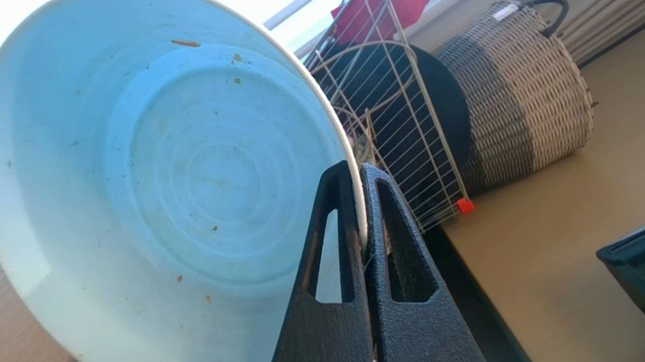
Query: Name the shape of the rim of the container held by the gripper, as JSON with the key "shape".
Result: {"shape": "round"}
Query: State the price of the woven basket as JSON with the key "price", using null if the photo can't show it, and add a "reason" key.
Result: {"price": null, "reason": "The price can't be told from the photo."}
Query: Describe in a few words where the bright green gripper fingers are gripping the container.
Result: The fingers are black, gripping its rim.
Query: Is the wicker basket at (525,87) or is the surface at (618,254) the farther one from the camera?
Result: The wicker basket at (525,87) lies farther out.
